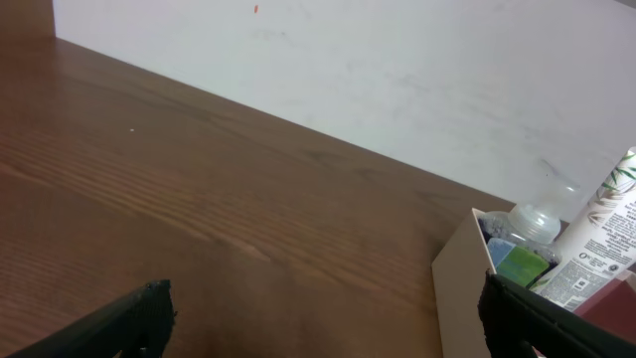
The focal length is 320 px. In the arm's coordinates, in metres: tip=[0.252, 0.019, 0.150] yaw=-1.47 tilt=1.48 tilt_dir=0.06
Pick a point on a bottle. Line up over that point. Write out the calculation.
Bottle: at (520, 232)
Spot straight below the gripper: below the picture
Error right in the picture ~ 0.217 m
Error up in the picture ~ 0.165 m
Picture right, in the arm's axes = (cos(yaw), sin(yaw)) = (cos(-1.47), sin(-1.47)) = (0.101, -0.995)
Picture up, in the arm's axes = (-sin(yaw), cos(yaw)) = (0.995, 0.101)
Move = error right * picture right + error up * picture up = 0.217 * (0.101, -0.995) + 0.165 * (0.995, 0.101) = (0.186, -0.199) m
Target = tip + move = (0.252, 0.019) + (0.186, -0.199) = (0.438, -0.180) m
Distance to move = sqrt(0.186**2 + (-0.199)**2) = 0.272 m
Already lined up (within 0.02 m)? 0.272 >= 0.02, so no
